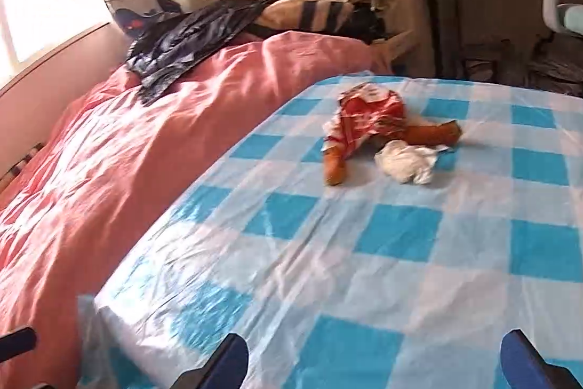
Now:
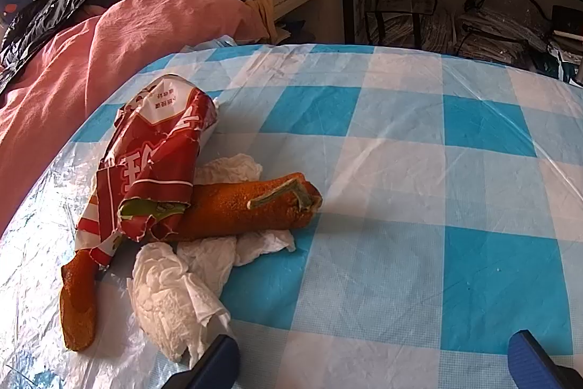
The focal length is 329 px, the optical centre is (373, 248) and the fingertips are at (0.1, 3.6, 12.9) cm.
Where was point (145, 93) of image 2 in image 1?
[357, 88]
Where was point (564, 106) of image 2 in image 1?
[576, 108]
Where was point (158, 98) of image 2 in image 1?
[369, 91]
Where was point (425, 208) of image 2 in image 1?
[503, 144]
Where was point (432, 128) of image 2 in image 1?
[506, 118]
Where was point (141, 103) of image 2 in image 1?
[357, 92]
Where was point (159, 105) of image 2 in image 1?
[371, 94]
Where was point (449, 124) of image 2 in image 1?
[514, 116]
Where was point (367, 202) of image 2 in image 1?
[479, 141]
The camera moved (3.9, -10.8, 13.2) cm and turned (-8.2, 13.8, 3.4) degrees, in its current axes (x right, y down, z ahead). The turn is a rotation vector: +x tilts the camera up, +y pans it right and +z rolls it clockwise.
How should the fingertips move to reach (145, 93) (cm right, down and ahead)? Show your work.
Same point in image 1: (357, 88)
Lens distortion: too large to triangulate
Depth by eye: about 15.9 cm
Right of the camera: about -15.0 cm
Down from the camera: about -10.2 cm
From the fingertips = (right, down, depth) - fingertips = (-15.0, -10.2, 15.9) - (0.1, 3.6, 12.9) = (-15.1, -13.8, 3.0) cm
Between the fingers? no
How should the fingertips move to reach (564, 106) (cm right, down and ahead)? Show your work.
Same point in image 1: (576, 108)
Lens distortion: too large to triangulate
Depth by eye: about 20.4 cm
Right of the camera: about 14.6 cm
Down from the camera: about -10.8 cm
From the fingertips = (right, down, depth) - fingertips = (14.6, -10.8, 20.4) - (0.1, 3.6, 12.9) = (14.5, -14.4, 7.5) cm
Between the fingers? no
